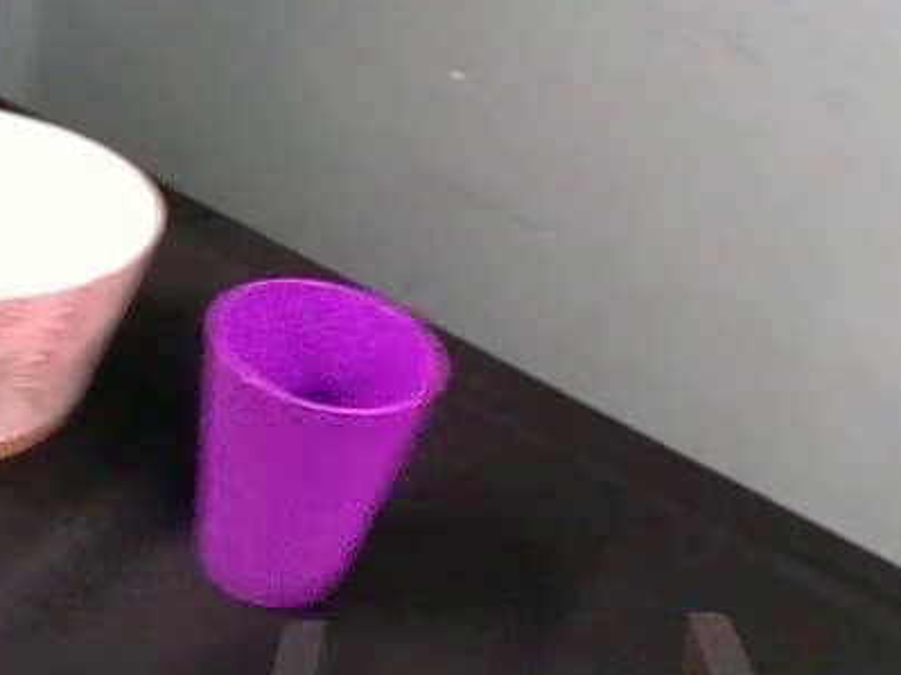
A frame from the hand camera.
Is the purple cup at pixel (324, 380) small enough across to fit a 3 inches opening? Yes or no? Yes.
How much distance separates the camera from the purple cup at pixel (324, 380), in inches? 11.0 inches.
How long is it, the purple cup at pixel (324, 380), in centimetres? 9.6 centimetres.
